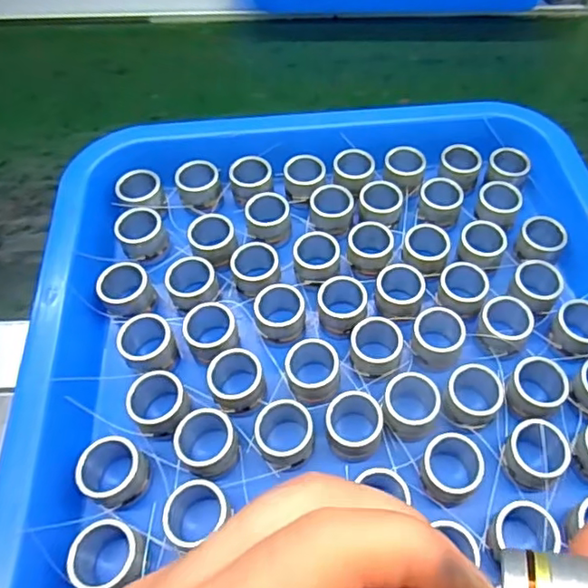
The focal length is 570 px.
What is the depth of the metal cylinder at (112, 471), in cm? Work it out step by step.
Endpoints: (74, 471), (150, 471)
Actual span ≈ 3.2 cm
Apparent span = 150 - 74 = 76 px
Distance = focal length × actual span / apparent span = 570 × 3.2 / 76 = 24.0 cm
